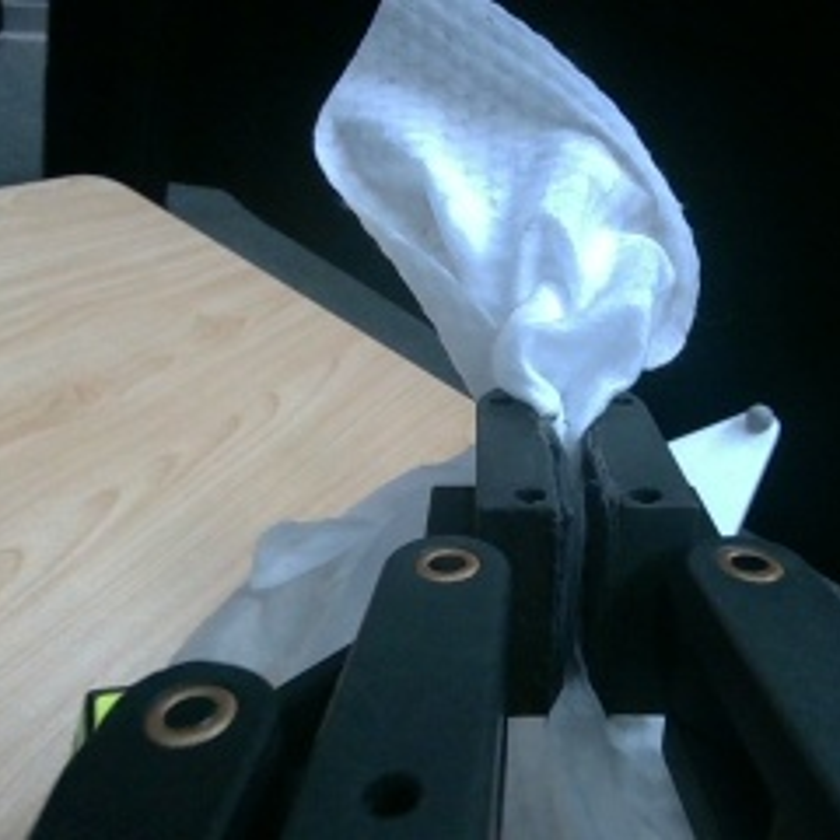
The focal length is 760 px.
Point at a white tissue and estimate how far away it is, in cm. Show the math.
Location: (491, 169)
Edge pixels: (404, 272), (629, 123)
Size in pixels = sqrt((629 - 404)^2 + (272 - 123)^2) = 270 px
True size ≈ 4.3 cm
Distance = focal length * true size / size in pixels = 760 * 4.3 / 270 = 12.1 cm
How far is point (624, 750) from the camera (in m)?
0.087
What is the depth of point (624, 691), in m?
0.083
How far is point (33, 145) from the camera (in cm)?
171.9
